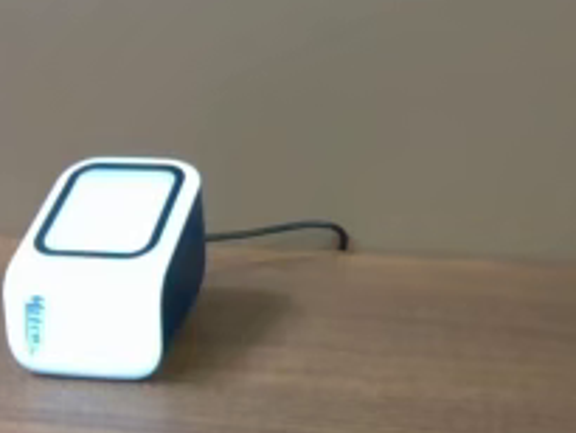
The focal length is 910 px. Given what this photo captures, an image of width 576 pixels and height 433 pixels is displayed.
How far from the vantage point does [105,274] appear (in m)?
0.487

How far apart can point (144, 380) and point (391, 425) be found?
140mm

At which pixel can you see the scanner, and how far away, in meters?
(108, 271), 0.488 meters

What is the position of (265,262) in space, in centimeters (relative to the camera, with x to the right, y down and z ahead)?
(-1.4, 3.2, 62.9)

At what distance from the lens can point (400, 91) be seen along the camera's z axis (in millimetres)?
590

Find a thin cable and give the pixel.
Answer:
(288, 226)

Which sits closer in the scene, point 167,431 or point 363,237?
point 167,431

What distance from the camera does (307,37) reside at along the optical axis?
0.592 metres

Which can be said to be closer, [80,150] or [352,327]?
[352,327]

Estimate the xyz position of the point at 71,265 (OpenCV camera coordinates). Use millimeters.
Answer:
(-113, 27, 495)

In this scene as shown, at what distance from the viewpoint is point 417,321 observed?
539 millimetres

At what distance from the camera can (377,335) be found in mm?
527

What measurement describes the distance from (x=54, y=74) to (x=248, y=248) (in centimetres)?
17.8

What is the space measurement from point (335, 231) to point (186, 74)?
14.6cm

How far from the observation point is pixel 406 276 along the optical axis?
23.50 inches

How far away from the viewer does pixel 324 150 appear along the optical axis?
2.030 ft

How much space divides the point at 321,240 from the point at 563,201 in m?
0.169

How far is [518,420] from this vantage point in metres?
0.439

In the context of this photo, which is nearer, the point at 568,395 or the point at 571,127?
the point at 568,395
